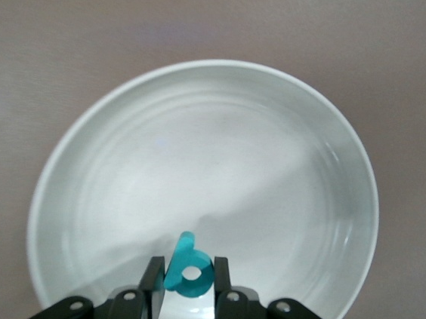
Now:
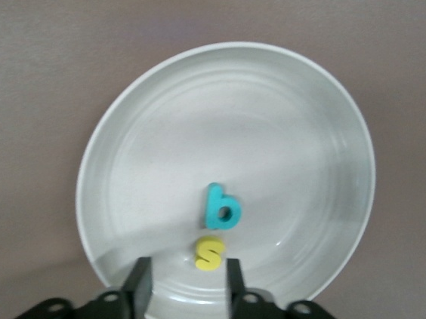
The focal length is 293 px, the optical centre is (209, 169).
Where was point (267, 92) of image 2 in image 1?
[235, 111]
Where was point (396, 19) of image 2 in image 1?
[373, 4]
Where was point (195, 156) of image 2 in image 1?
[166, 194]
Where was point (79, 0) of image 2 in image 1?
[9, 48]
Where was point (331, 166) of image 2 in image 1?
[324, 181]
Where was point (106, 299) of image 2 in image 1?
on the gripper
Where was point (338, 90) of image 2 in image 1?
[314, 96]
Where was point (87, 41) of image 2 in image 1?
[26, 90]
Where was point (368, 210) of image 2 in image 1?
[377, 225]
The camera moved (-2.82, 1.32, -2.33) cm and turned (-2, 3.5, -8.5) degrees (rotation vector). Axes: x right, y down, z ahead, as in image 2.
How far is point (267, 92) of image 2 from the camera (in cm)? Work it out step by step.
Match in image 1: (235, 111)
Lens distortion: small
With the camera's turn undone = (235, 111) rotated by (2, -3.5, 8.5) degrees = (226, 104)
Disparity in x = 226 - 267 = -41 px
Pixels from centre = 226 - 209 = 17 px
Depth = (focal length × move right - pixels from centre × move ahead) / disparity = (293 × (-2.82) - 17 × (-2.33)) / (-41) = (-826.26 - (-39.61)) / (-41) = -786.65 / (-41) = 19.2 cm
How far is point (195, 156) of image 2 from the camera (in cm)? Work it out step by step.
Match in image 1: (166, 194)
Lens distortion: small
With the camera's turn undone = (166, 194) rotated by (2, -3.5, 8.5) degrees = (145, 176)
Disparity in x = 145 - 195 = -50 px
Pixels from centre = 145 - 209 = -64 px
Depth = (focal length × move right - pixels from centre × move ahead) / disparity = (293 × (-2.82) - (-64) × (-2.33)) / (-50) = (-826.26 - 149.12) / (-50) = -975.38 / (-50) = 19.5 cm
